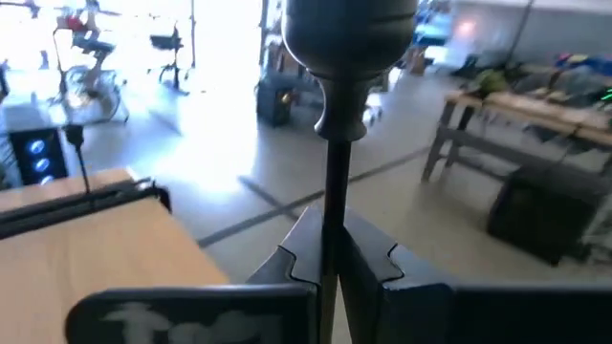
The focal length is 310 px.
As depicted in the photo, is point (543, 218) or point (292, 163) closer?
point (543, 218)

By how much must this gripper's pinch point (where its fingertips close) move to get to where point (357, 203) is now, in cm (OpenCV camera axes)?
(40.0, 24.3, 231.4)

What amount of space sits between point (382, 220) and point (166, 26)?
3938 millimetres

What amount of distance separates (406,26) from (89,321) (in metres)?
0.080

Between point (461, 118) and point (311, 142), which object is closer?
point (461, 118)

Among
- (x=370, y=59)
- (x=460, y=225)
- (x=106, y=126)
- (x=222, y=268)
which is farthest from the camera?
(x=106, y=126)

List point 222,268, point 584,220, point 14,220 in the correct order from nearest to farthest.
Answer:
point 14,220
point 222,268
point 584,220

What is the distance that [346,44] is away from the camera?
0.231 ft

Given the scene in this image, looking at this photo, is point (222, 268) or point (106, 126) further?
point (106, 126)

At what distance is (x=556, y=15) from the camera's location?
9.135 feet

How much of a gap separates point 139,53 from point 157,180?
9.136 ft

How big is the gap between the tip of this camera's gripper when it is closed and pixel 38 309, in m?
0.354

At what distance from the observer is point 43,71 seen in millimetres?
3633

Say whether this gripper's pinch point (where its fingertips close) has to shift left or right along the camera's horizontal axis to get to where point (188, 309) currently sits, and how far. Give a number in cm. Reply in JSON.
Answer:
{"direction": "left", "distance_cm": 2.3}

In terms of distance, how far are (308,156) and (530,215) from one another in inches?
71.85

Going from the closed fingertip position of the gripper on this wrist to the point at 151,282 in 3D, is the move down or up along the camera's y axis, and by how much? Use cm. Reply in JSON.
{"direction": "down", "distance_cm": 10.9}

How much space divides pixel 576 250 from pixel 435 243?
96.1 centimetres

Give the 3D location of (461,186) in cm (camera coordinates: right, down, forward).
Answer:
(144.5, 16.0, 284.7)

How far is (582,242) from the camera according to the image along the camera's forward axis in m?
2.117

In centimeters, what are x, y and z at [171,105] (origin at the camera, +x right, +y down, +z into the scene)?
(-163.6, -78.7, 382.3)

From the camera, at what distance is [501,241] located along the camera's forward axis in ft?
7.143

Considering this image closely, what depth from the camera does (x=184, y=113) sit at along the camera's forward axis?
3649 millimetres

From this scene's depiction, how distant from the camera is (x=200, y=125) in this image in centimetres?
338.7

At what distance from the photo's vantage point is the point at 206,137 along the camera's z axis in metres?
3.155

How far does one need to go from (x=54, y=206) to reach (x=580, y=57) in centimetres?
337.4

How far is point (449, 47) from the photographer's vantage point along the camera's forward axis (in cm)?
439.2

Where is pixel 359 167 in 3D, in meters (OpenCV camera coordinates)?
(0.520, -0.016, 2.964)
